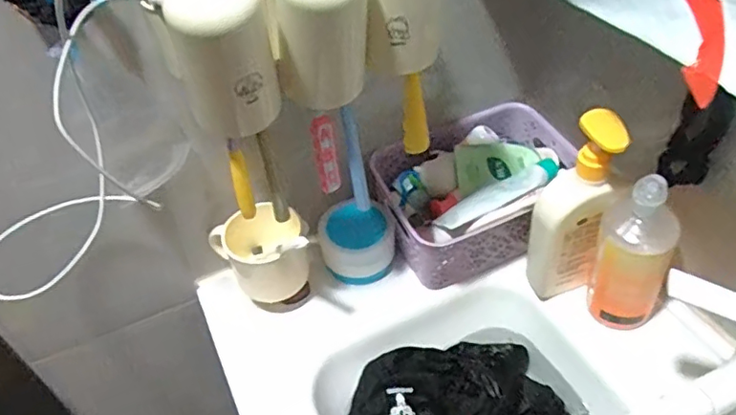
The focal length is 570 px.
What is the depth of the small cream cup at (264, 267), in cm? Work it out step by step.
Endpoints: (264, 201), (264, 303)
True span: about 11.6 cm
Span in pixels = 303 - 201 = 102 px
Depth = focal length * true span / span in pixels = 570 * 11.6 / 102 = 64.8 cm
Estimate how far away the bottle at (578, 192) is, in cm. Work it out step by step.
Endpoints: (614, 111), (539, 298)
True span: about 20.7 cm
Span in pixels = sqrt((614 - 539)^2 + (298 - 111)^2) = 201 px
Depth = focal length * true span / span in pixels = 570 * 20.7 / 201 = 58.7 cm
